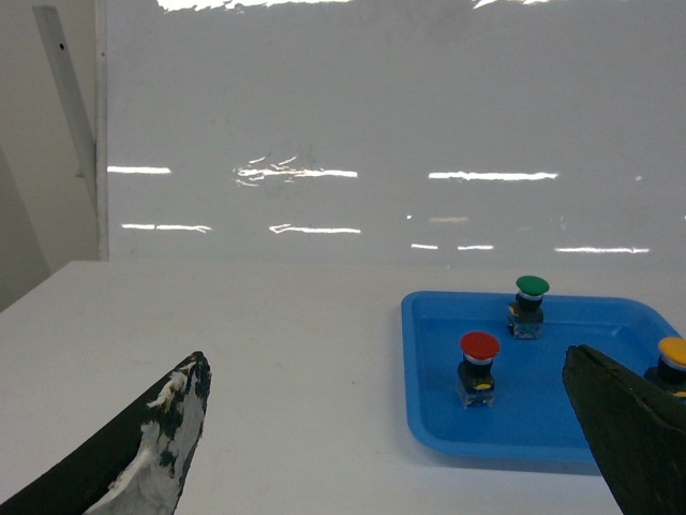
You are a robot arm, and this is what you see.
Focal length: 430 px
Q1. For this image, determine the depth of the round red-capped push button. I need it in mm.
A1. 427mm

Q2. camera to the yellow cap distance pls
I need it in mm.
A2. 419mm

Q3. the round red-capped push button, width
I need it in mm.
A3. 37mm

